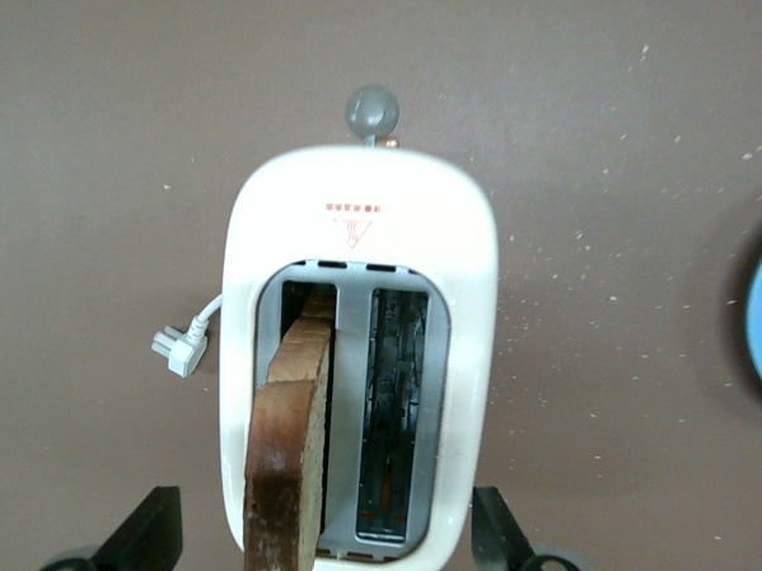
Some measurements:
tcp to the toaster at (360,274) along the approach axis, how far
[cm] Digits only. 6.4
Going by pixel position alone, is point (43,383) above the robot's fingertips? yes
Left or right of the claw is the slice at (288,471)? left
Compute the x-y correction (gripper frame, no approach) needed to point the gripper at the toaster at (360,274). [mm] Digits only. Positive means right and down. (11, -73)
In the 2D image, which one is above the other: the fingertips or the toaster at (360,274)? the toaster at (360,274)
